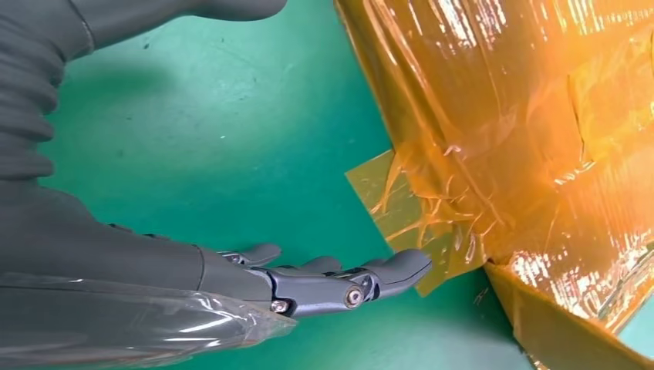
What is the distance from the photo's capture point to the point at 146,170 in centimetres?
16.9

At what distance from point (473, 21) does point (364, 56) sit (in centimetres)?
11.4

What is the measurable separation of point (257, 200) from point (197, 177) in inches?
1.46

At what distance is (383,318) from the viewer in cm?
26.5

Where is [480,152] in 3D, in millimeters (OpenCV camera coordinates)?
(142, -34, 303)

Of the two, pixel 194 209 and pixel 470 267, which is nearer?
pixel 194 209

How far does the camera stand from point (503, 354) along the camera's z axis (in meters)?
0.355

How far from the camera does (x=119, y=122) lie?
0.160m

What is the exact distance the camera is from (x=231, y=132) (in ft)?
0.618

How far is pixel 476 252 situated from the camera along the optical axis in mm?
313

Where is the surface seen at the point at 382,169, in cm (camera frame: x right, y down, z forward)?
(4.2, -1.4, 24.8)

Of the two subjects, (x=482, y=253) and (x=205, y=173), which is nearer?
(x=205, y=173)

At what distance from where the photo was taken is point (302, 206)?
217 mm

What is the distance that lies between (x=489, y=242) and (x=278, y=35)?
0.268 m

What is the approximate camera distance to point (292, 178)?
21.1 cm

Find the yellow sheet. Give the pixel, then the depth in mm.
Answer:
[509,131], 321 mm

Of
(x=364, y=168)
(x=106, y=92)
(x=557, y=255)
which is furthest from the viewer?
(x=557, y=255)

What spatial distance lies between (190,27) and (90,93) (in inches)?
2.31
